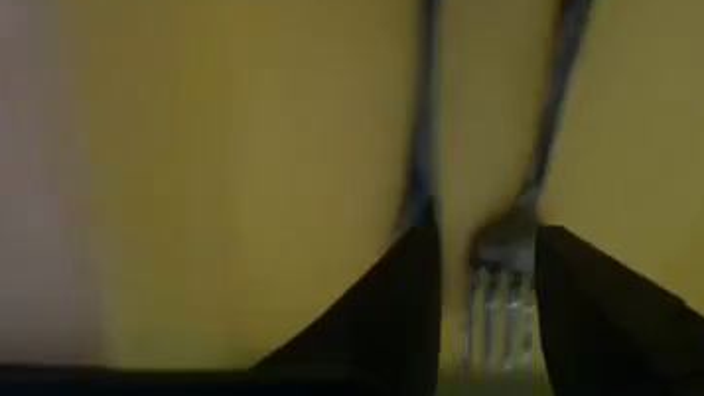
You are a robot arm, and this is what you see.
Need to know the nearer one: the surface at (292,251) or the surface at (559,48).
Answer:
the surface at (559,48)
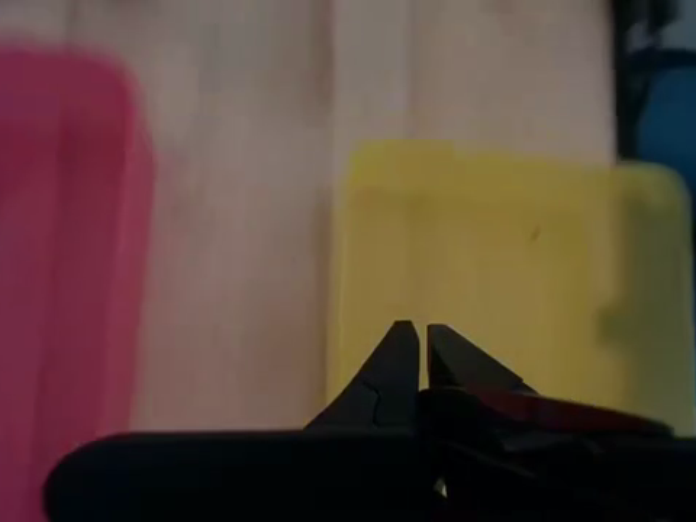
Need to know the nearer one: the surface at (102,282) or the surface at (485,170).
Answer:
the surface at (102,282)
